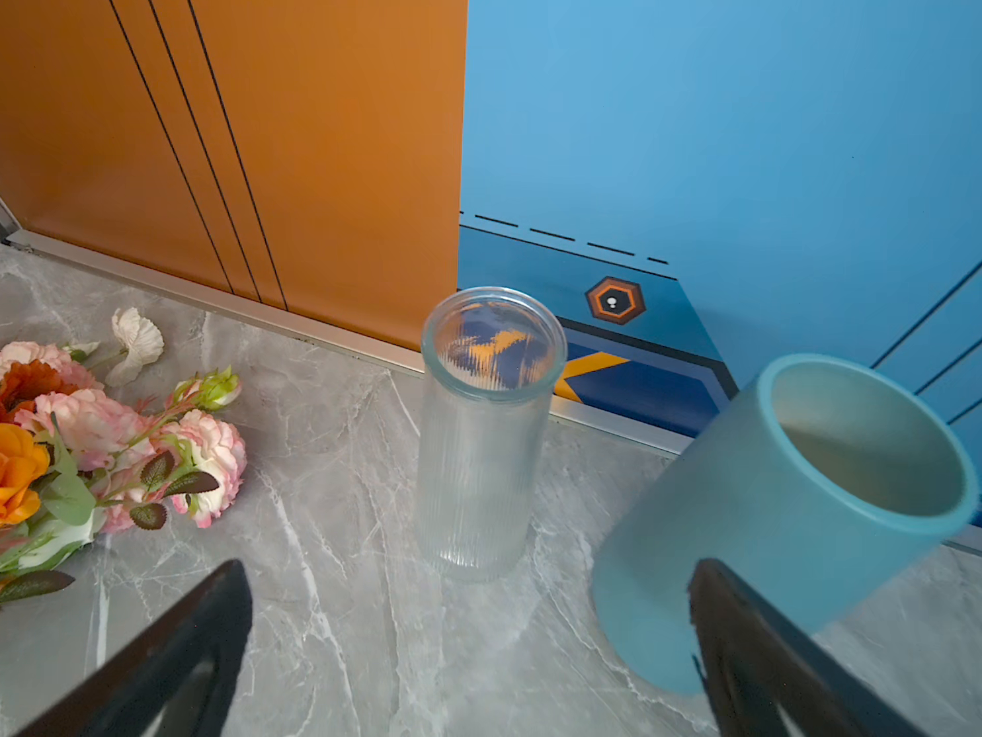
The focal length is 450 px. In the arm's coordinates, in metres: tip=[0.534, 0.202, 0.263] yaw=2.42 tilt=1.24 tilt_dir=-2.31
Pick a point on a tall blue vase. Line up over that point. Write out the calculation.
Tall blue vase: at (875, 484)
Where the gripper would land: (446, 715)
Offset right in the image ≈ 0.169 m
Offset up in the image ≈ 0.052 m
Image right, in the arm's axes = (cos(yaw), sin(yaw)) = (cos(2.42), sin(2.42)) = (-0.751, 0.661)
Image up, in the arm's axes = (-sin(yaw), cos(yaw)) = (-0.661, -0.751)
Move = offset right × image right + offset up × image up = 0.169 × (-0.751, 0.661) + 0.052 × (-0.661, -0.751) = (-0.161, 0.073) m
New position = tip + move = (0.534, 0.202) + (-0.161, 0.073) = (0.373, 0.275) m
Distance to move = √((-0.161)² + 0.073²) = 0.177 m
Already lined up (within 0.02 m)? 0.177 ≥ 0.02, so no
